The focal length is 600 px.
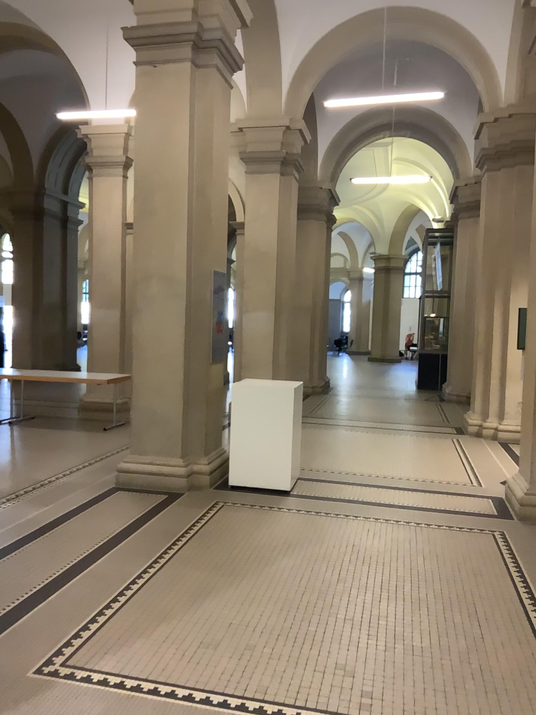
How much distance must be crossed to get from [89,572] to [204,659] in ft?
3.90

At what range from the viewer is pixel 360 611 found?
327 cm

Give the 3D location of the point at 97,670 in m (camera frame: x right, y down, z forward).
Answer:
(-0.75, 1.42, 2.66)

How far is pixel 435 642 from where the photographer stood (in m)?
2.99

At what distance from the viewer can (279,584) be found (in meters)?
3.60

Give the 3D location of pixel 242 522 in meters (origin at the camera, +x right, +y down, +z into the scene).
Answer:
(-0.19, 1.35, 4.69)

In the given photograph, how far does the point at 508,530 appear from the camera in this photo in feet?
15.2

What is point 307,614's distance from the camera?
322 cm

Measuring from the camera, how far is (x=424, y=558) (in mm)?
4047

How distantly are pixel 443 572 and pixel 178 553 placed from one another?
1737 mm

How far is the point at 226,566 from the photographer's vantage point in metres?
3.83

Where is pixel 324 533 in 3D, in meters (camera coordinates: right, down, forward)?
(0.43, 1.38, 4.48)

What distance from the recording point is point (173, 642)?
2908mm

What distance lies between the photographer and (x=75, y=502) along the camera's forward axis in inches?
195
